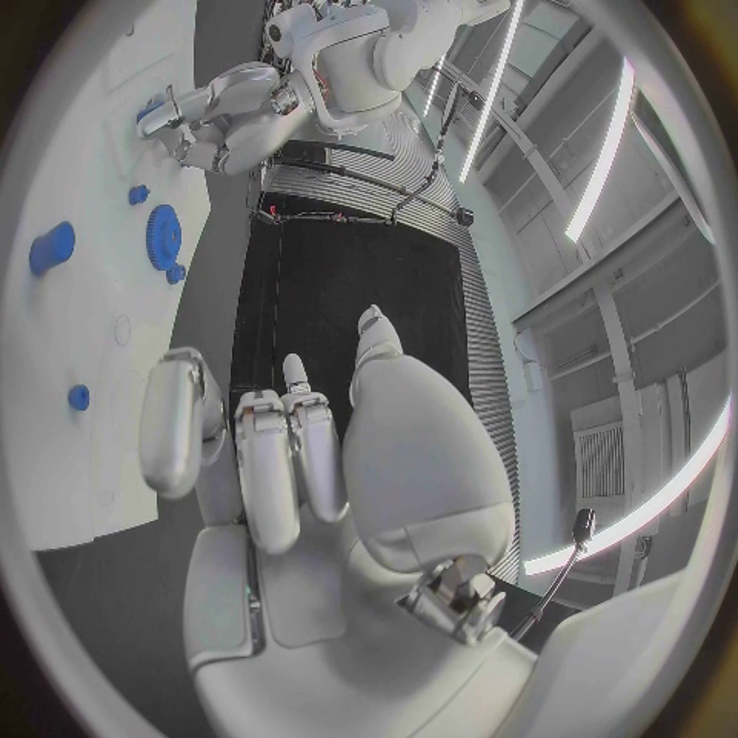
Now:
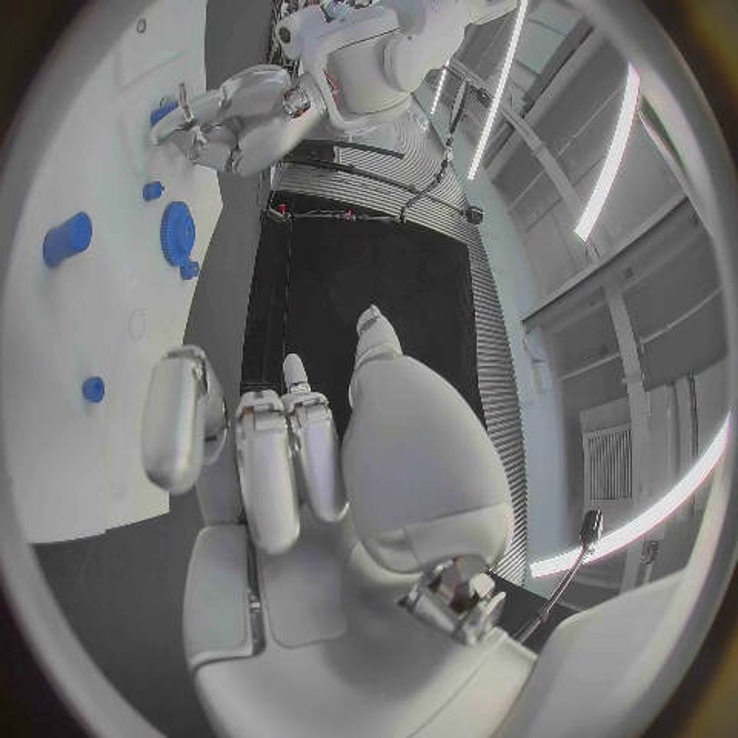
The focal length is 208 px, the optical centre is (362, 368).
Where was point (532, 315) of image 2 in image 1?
[523, 316]
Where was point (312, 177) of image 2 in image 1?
[303, 178]
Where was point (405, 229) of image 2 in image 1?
[395, 231]
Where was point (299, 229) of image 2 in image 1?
[289, 231]
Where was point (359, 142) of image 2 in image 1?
[349, 143]
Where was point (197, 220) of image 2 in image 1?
[184, 223]
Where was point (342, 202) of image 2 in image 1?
[332, 203]
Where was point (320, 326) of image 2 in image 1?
[310, 329]
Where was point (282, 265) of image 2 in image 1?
[272, 267]
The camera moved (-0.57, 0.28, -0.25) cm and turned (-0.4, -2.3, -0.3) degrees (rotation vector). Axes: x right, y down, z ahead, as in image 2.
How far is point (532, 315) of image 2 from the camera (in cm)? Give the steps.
Match in image 1: (523, 316)
Lens distortion: too large to triangulate
Depth ≈ 158.7 cm
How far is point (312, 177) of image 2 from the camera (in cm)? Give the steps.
Match in image 1: (303, 178)
Lens distortion: too large to triangulate
Depth ≈ 98.5 cm
